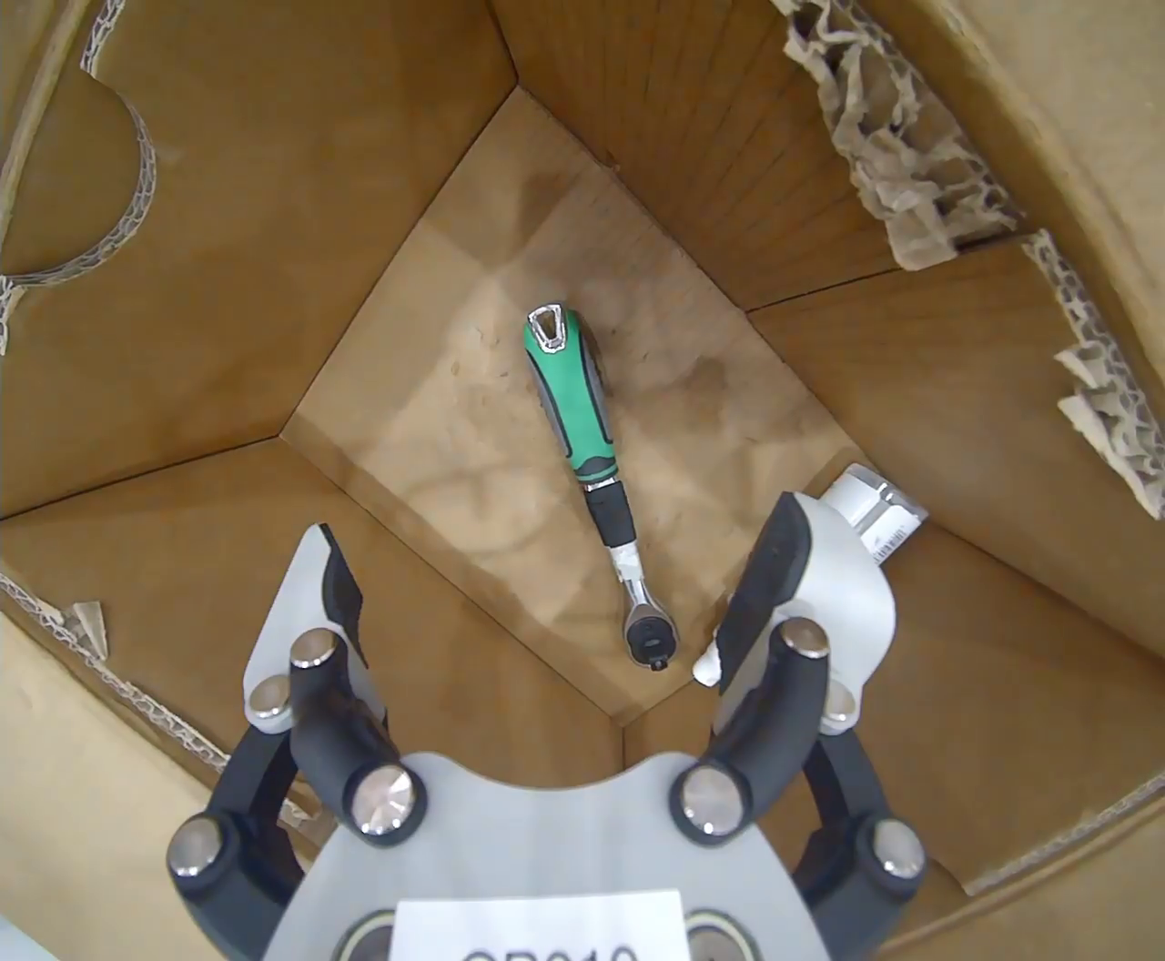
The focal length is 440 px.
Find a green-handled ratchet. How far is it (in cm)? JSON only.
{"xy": [564, 369], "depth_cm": 20.8}
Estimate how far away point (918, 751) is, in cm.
15.5
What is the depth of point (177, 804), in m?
0.12
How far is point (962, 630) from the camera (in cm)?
17.5
